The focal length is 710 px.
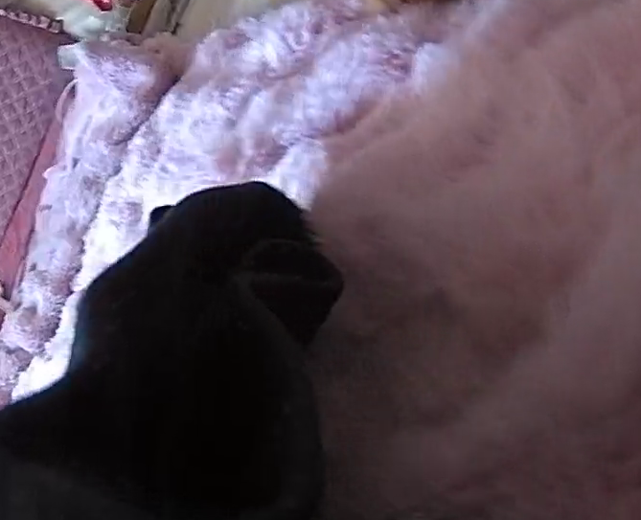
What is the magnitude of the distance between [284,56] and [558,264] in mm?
340

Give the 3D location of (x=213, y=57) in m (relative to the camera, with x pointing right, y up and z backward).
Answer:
(-0.103, 0.206, -0.709)

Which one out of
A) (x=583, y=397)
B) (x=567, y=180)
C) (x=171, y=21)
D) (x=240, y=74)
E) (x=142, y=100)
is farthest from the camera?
(x=171, y=21)

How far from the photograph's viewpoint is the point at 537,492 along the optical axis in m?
0.12

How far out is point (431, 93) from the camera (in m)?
0.23

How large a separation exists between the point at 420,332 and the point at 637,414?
63mm

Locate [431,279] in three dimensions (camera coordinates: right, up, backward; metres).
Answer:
(0.027, -0.004, -0.170)

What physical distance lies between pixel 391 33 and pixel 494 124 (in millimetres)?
102

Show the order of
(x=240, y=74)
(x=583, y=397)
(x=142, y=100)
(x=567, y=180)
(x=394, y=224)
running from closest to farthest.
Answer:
(x=583, y=397)
(x=567, y=180)
(x=394, y=224)
(x=240, y=74)
(x=142, y=100)

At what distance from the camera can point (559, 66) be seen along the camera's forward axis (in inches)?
6.75

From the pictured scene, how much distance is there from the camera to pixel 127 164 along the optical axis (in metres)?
0.74

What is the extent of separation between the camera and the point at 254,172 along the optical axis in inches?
12.48

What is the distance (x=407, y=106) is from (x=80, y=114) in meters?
0.84

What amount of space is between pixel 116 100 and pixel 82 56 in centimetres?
8.2

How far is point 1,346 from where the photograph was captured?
0.92 m

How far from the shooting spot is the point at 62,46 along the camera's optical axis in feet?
6.20

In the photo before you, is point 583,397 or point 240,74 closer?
point 583,397

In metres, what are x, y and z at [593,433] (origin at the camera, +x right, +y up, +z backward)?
(0.049, -0.028, -0.116)

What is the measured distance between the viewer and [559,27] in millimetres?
184

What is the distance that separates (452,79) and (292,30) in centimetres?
24.7

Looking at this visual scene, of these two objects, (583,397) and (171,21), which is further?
(171,21)

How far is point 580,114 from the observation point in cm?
15.9
